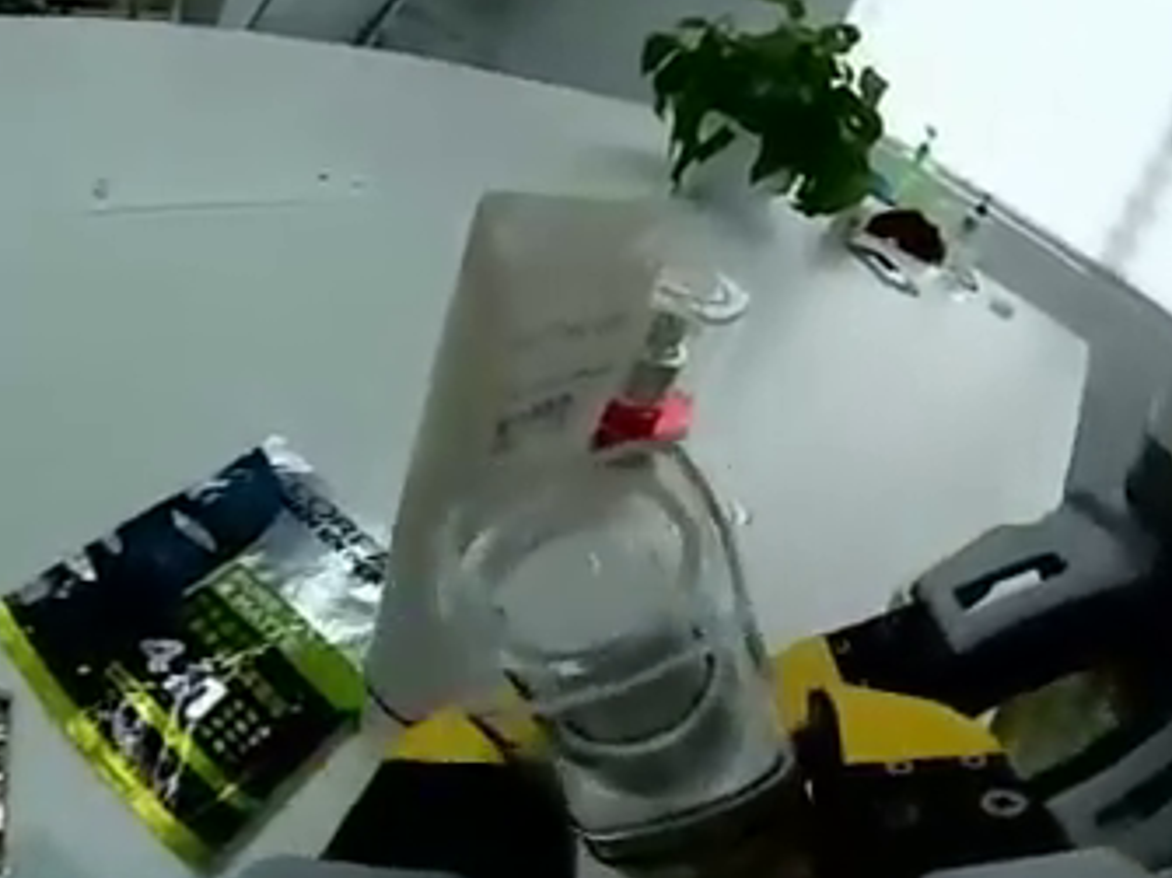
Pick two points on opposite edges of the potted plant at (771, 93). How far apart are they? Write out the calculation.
Real size: about 35.3 cm
Endpoints: (644, 66), (880, 117)
Apparent size = sqrt((880 - 644)^2 + (117 - 66)^2) = 241 px
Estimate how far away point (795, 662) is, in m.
0.13
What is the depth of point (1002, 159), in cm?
224.0
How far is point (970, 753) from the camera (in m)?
0.08
